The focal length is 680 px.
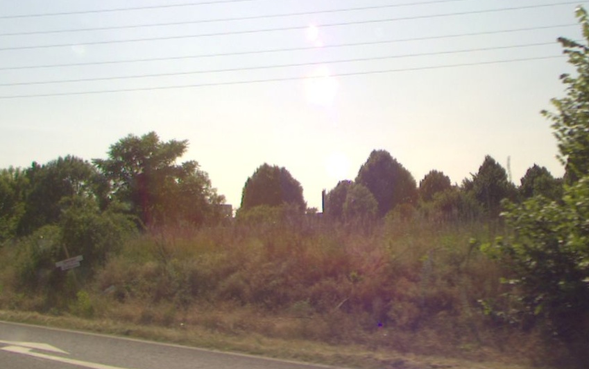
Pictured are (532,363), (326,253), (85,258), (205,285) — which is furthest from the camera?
(85,258)

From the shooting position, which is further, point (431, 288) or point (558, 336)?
point (431, 288)

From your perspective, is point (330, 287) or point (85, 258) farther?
point (85, 258)

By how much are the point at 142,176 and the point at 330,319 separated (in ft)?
165

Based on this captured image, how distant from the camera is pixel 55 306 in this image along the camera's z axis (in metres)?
16.8

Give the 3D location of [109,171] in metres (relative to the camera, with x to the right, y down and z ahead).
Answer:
(-15.70, -0.95, 60.41)

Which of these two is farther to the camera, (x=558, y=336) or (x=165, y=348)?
(x=165, y=348)

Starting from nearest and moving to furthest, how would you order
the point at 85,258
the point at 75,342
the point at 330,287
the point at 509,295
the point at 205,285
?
the point at 509,295 < the point at 75,342 < the point at 330,287 < the point at 205,285 < the point at 85,258

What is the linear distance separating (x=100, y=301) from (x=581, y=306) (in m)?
11.1

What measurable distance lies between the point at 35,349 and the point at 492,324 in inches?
261

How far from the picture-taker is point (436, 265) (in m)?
12.2

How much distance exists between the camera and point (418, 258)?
1263 cm

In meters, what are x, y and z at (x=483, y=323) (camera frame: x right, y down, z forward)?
(2.87, 2.02, 10.01)

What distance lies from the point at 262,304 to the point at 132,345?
12.1 feet

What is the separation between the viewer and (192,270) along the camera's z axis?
15488 millimetres

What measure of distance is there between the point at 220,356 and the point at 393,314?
3365 millimetres

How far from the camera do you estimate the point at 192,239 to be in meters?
19.9

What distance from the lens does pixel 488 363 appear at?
8.56 metres

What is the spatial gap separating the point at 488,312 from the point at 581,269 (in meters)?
1.49

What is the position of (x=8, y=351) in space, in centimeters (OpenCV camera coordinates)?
(-387, 219, 953)

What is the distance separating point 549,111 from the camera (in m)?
9.70

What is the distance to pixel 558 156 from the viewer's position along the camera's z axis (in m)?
9.90

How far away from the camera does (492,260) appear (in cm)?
961
